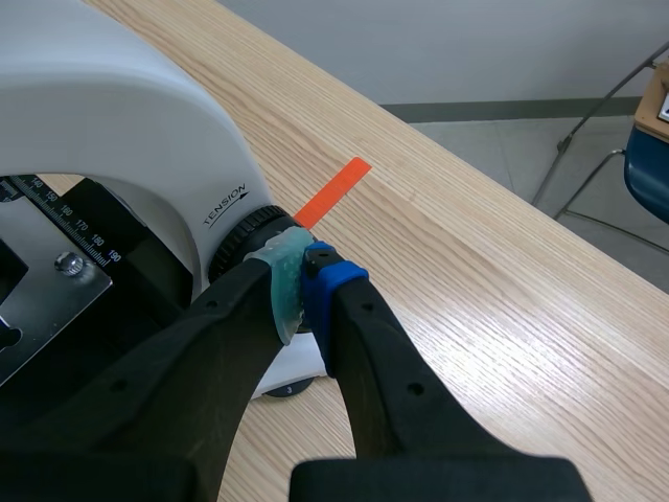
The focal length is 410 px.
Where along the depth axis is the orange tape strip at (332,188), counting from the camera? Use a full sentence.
In camera coordinates, the orange tape strip at (332,188) has a depth of 39.8 centimetres.
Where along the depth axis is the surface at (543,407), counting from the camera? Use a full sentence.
In camera coordinates, the surface at (543,407) has a depth of 32.2 centimetres.
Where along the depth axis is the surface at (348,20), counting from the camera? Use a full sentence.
In camera coordinates, the surface at (348,20) has a depth of 108.4 centimetres.
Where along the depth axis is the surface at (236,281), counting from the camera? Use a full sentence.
In camera coordinates, the surface at (236,281) has a depth of 10.2 centimetres.
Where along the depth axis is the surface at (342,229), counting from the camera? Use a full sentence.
In camera coordinates, the surface at (342,229) has a depth of 38.0 centimetres.
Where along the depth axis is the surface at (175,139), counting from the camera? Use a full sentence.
In camera coordinates, the surface at (175,139) has a depth of 13.8 centimetres.
